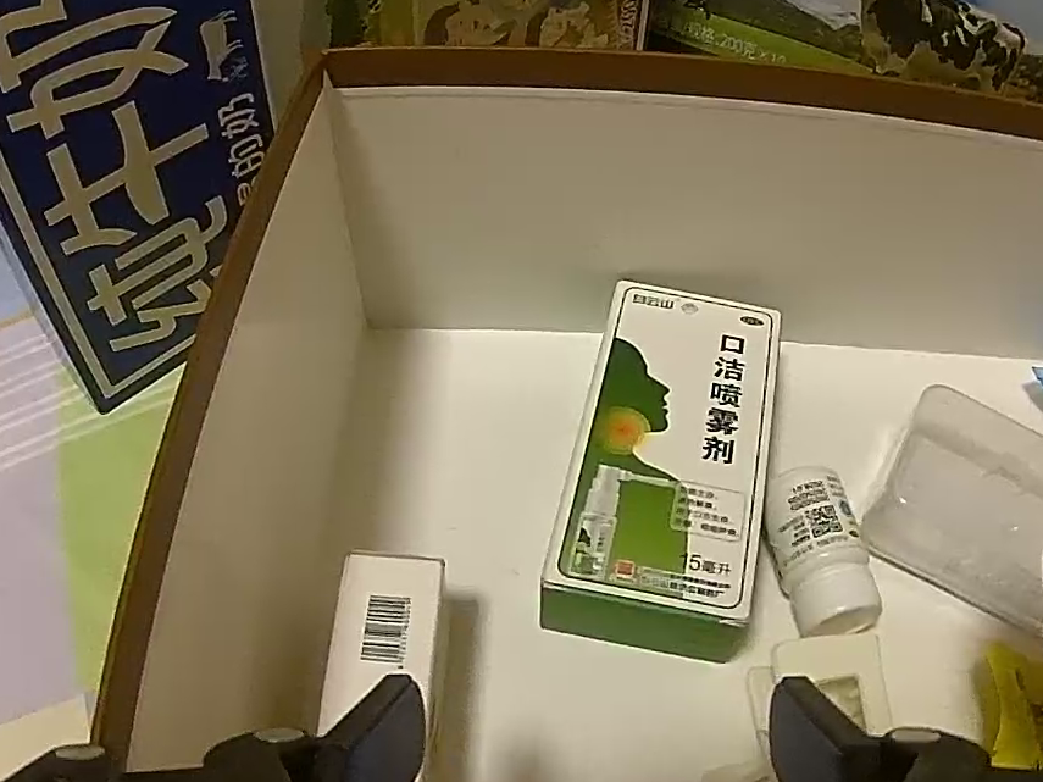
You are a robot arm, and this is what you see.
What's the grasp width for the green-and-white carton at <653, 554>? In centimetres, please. ~5.4 cm.
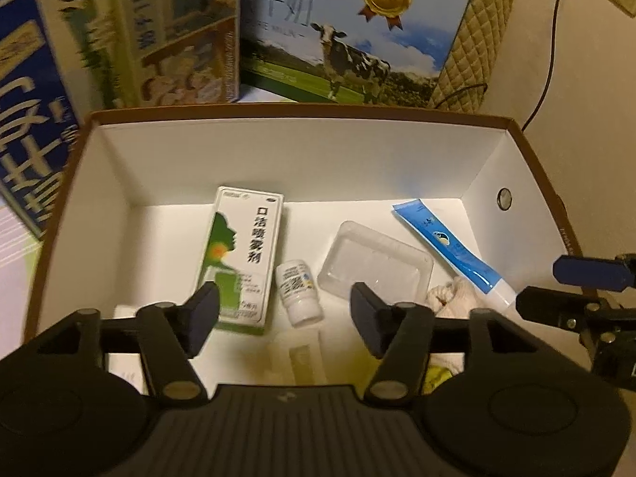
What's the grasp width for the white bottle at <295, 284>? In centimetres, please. ~2.6 cm.
